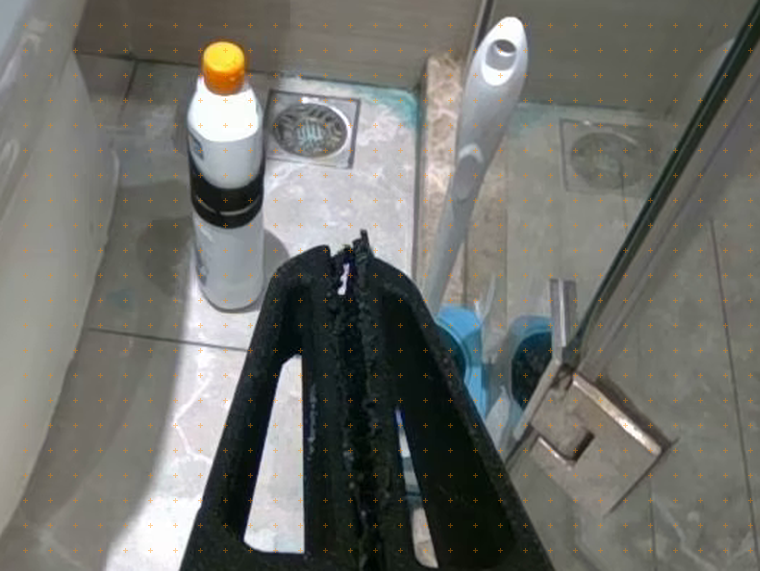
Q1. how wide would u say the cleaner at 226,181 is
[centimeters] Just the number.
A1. 5.9

